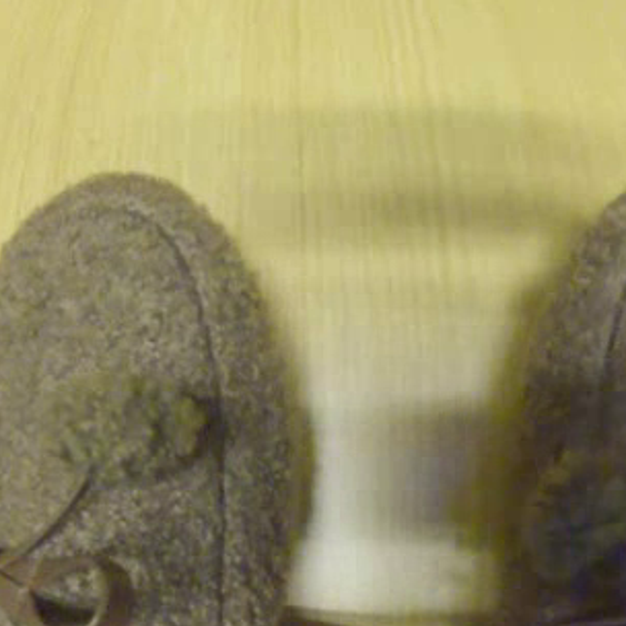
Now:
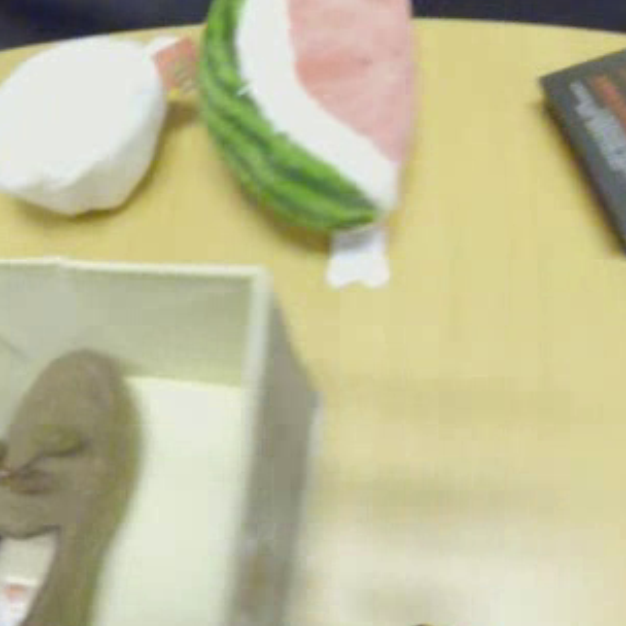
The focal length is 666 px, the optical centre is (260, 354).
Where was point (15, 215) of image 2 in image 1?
out of view
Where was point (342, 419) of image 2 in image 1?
out of view
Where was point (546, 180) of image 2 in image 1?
out of view
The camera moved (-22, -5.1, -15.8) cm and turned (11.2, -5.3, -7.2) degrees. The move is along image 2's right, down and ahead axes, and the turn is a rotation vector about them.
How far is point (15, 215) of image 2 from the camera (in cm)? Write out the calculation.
Match in image 1: out of view, so can't triangulate
Depth by eye ~ 53.0 cm
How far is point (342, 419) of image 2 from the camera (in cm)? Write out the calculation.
Match in image 1: out of view, so can't triangulate
Depth by eye ~ 39.9 cm
